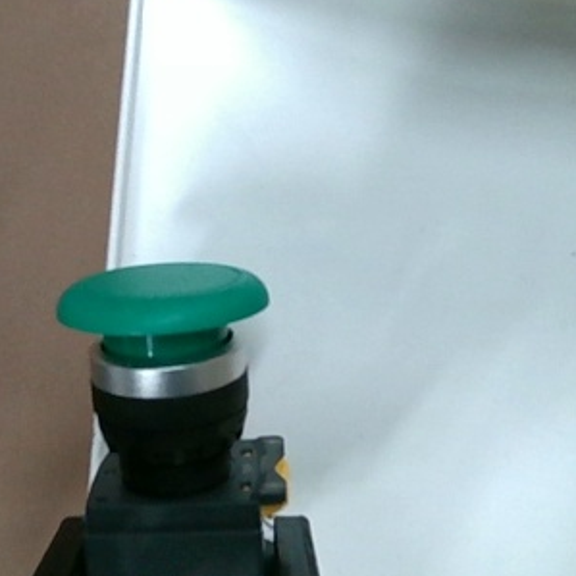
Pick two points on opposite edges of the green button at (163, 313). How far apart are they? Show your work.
True size ≈ 3.9 cm
Endpoints: (62, 321), (264, 307)
Size in pixels = √((264 − 62)² + (321 − 307)²) = 202 px
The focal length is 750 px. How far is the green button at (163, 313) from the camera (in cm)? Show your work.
Depth = focal length × true size ÷ size in pixels = 750 × 3.9 ÷ 202 = 14.5 cm
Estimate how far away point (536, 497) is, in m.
0.21
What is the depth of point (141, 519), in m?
0.14
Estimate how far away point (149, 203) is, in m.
0.20
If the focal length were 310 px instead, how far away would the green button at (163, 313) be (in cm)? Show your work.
Depth = focal length × true size ÷ size in pixels = 310 × 3.9 ÷ 202 = 6.0 cm
